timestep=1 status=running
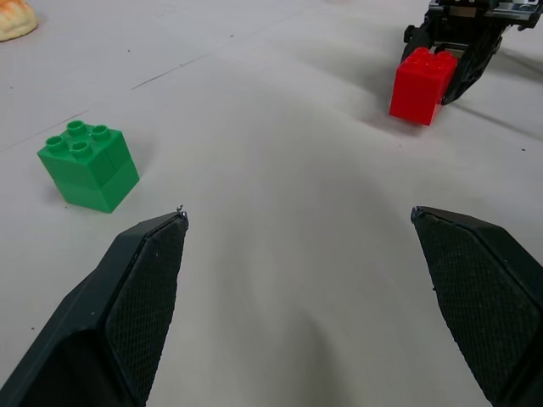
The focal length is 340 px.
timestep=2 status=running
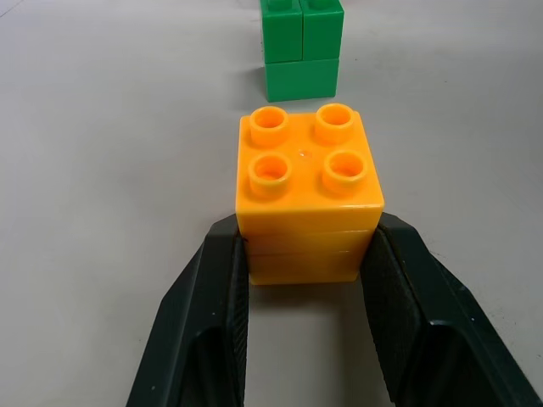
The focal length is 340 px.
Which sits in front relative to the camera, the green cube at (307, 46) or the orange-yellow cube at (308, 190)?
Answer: The orange-yellow cube
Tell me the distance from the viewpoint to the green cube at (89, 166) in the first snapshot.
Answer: 18.7 cm
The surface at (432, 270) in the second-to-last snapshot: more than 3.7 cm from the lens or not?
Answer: Yep
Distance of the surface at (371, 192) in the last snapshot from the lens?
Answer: 7.5 cm
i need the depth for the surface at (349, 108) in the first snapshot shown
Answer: 29.8 cm
